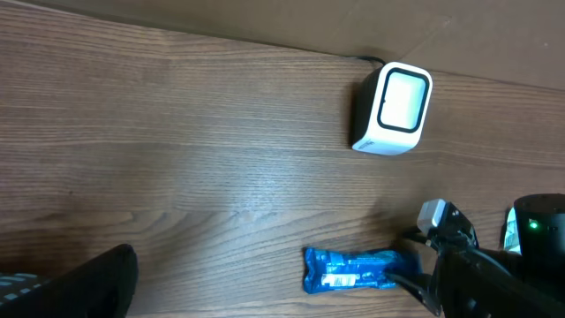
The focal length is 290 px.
1. Test item: indicate whether the blue packet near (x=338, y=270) is located left or right of the gripper.
right
2. how far ahead along the gripper direction is the blue packet
roughly 0.221 m
